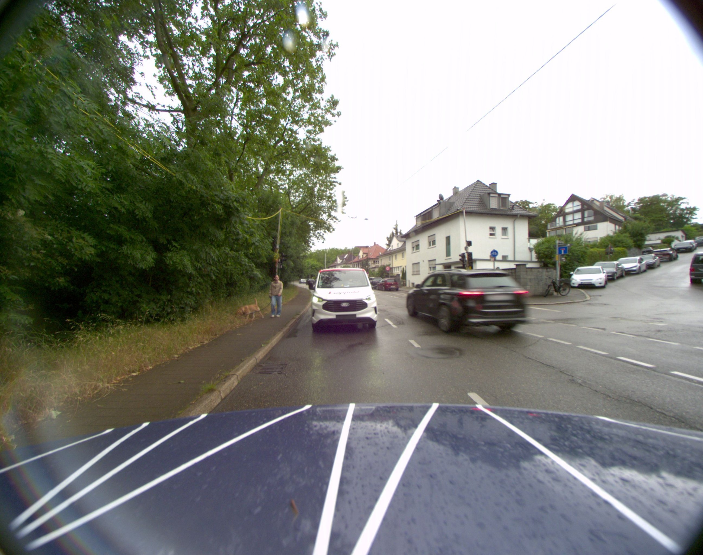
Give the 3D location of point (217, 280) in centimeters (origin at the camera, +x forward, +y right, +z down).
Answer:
(974, -533, 0)

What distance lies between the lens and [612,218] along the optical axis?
158 ft

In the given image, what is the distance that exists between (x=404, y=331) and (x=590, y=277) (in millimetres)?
17939

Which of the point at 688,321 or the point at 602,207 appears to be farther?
the point at 602,207

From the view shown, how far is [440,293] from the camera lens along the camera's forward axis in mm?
7210

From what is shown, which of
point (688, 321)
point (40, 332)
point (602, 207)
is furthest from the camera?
point (602, 207)

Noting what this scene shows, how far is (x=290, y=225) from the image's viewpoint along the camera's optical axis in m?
18.8

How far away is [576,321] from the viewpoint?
8470 millimetres

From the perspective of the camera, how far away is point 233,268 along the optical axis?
11.1 meters

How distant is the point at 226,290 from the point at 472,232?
2228 cm

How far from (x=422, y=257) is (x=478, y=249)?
8094mm

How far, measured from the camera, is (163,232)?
6.47 metres

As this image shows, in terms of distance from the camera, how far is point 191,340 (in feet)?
17.9

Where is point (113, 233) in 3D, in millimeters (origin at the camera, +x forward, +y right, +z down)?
(4560, -4425, -863)

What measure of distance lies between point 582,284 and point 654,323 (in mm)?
11743

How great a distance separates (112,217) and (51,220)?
153 centimetres

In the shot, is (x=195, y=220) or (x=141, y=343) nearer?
(x=141, y=343)

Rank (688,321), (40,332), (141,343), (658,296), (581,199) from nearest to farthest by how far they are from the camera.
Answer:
1. (141,343)
2. (40,332)
3. (688,321)
4. (658,296)
5. (581,199)

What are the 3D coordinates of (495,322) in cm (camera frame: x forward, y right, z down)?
(496, 287, 85)

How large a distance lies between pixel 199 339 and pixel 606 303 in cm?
1719

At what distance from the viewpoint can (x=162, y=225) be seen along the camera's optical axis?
598 cm

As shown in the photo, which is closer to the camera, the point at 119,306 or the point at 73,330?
the point at 73,330

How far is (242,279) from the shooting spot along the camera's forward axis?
11.2 metres
